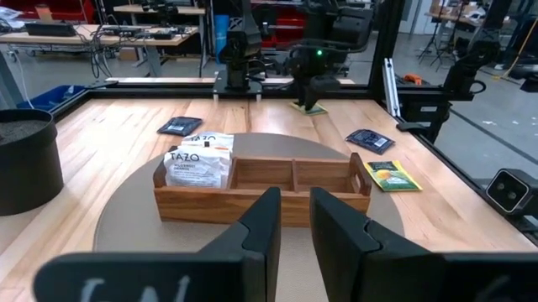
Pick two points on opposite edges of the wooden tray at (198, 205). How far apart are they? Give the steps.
True span ≈ 24.1 cm
Opposite edges: (154, 196), (370, 188)
Span in pixels = sqrt((370 - 154)^2 + (196 - 188)^2) = 216 px
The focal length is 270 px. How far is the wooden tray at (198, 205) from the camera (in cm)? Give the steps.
Depth = focal length * true span / span in pixels = 270 * 24.1 / 216 = 30.1 cm
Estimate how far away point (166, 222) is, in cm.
32.3
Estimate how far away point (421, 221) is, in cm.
34.0
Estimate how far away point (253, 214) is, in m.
0.079
